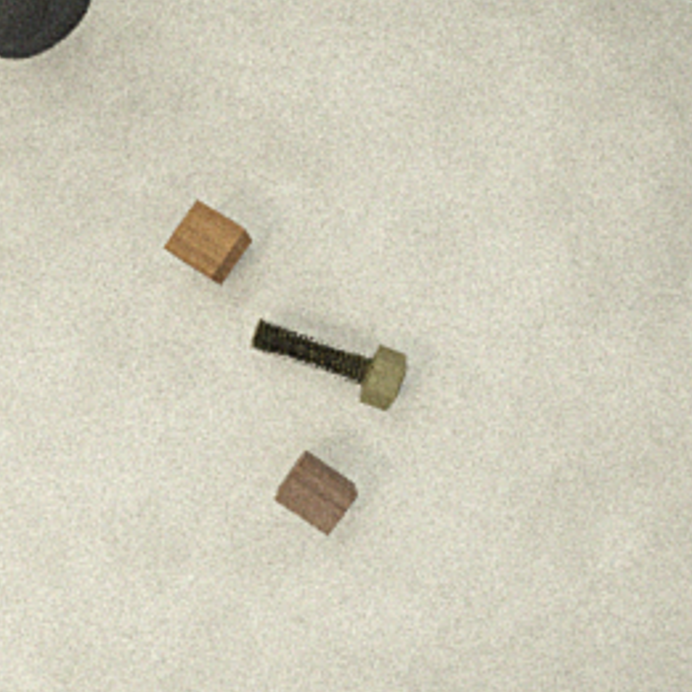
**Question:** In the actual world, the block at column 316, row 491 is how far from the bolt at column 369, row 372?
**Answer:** About 74 mm

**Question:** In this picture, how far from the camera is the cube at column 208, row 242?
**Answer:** About 309 mm

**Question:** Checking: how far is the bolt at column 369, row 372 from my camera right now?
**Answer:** About 320 mm

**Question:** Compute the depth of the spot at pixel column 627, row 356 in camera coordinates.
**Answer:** About 354 mm

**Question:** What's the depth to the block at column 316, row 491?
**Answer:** About 307 mm

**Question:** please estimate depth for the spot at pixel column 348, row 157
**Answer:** About 350 mm

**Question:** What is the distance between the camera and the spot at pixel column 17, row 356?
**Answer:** About 335 mm

